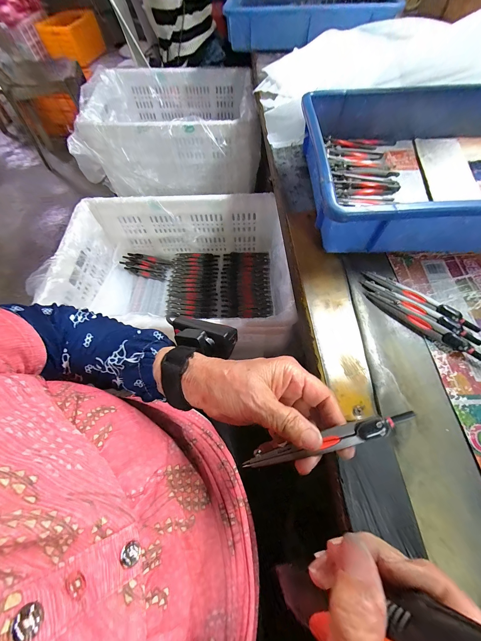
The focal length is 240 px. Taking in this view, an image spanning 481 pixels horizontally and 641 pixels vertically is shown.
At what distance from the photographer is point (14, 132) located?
70.17 inches

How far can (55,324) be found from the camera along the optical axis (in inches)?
10.18

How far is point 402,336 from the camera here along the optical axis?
26.5 cm

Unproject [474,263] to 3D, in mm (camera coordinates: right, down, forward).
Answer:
(294, -72, 305)

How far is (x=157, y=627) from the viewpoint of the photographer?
145mm

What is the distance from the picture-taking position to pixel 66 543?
0.451 ft

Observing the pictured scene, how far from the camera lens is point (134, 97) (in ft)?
2.734

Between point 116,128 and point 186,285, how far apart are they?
44.4 cm

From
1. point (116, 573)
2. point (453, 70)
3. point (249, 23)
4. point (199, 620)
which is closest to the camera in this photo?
point (116, 573)

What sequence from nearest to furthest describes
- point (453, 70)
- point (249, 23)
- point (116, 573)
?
point (116, 573) < point (453, 70) < point (249, 23)

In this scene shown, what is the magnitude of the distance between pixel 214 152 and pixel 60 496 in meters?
0.830

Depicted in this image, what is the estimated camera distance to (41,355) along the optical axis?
0.223m

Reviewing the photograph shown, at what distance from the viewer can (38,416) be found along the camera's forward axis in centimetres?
16.2

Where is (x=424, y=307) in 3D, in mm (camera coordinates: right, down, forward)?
(206, -15, 272)

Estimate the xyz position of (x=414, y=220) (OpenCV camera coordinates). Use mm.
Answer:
(186, -107, 260)

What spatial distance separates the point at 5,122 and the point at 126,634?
286.6 centimetres

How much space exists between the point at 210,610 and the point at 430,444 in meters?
0.226

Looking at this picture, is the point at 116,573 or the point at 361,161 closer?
the point at 116,573

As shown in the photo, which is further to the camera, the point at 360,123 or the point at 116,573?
the point at 360,123

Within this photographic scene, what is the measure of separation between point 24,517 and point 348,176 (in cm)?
48.1

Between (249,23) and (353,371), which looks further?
(249,23)

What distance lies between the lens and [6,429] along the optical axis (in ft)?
0.471

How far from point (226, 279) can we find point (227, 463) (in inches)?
18.64
